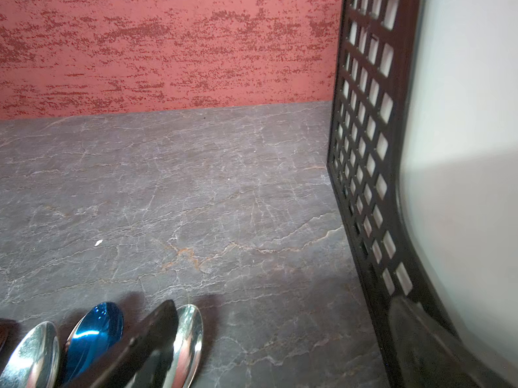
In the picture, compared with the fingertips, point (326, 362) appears lower.
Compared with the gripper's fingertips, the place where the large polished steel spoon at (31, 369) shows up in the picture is lower.
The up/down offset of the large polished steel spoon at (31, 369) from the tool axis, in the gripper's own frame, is 77mm down.
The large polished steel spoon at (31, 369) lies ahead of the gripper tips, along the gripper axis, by 16mm.
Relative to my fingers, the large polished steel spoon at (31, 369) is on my left.
